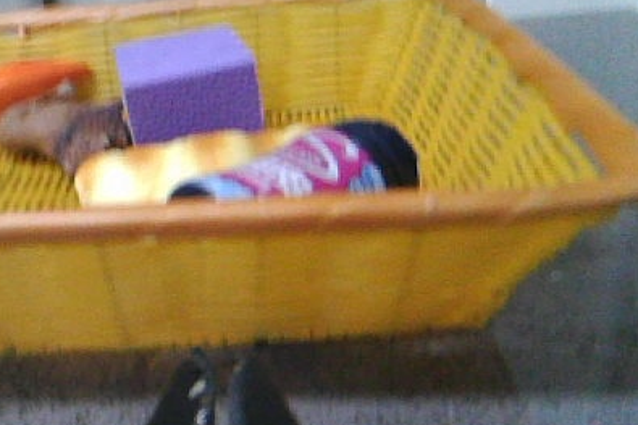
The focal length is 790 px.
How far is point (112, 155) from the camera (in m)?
0.326
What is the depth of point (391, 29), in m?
0.423
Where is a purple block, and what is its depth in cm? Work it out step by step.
Pixel: (186, 83)
Edge pixels: (125, 96), (256, 74)
Apparent span = √((256 - 125)² + (96 - 74)²) = 133 px
Real span ≈ 5.7 cm
Depth = focal length × real span / apparent span = 790 × 5.7 / 133 = 33.9 cm
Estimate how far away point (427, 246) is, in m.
0.199
